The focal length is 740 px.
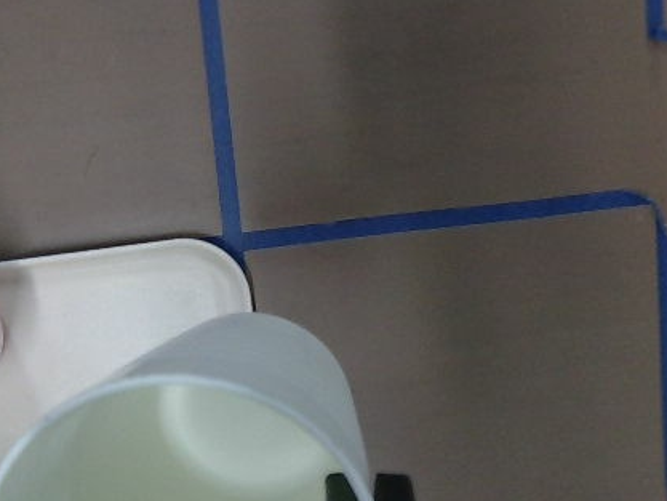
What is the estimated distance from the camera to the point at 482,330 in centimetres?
41.6

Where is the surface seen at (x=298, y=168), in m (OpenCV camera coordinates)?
(-0.019, -0.044, 0.397)

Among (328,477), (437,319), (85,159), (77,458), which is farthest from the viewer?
(437,319)

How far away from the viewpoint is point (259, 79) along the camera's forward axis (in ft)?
1.283

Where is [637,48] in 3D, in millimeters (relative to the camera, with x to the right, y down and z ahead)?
(166, -110, 409)

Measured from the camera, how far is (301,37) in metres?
0.391

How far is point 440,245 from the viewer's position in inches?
16.08

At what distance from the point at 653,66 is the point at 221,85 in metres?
0.236

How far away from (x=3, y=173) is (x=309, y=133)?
0.161m

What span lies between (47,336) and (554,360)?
0.279m

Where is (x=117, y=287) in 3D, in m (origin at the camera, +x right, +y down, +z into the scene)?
(-0.115, 0.020, 0.392)

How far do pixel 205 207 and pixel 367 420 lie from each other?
14.7 centimetres

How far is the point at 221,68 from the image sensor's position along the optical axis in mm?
388

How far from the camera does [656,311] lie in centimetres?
42.4

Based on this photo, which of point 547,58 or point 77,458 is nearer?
point 77,458

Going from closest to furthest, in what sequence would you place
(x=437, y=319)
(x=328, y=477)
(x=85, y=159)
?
1. (x=328, y=477)
2. (x=85, y=159)
3. (x=437, y=319)

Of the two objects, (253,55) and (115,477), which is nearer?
(115,477)

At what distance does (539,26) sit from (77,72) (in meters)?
0.246

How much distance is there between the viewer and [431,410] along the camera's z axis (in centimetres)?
41.7

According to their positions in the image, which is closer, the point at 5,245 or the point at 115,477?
the point at 115,477

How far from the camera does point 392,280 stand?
0.408 metres

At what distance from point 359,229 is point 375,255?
0.055ft

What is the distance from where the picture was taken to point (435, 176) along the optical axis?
1.327ft
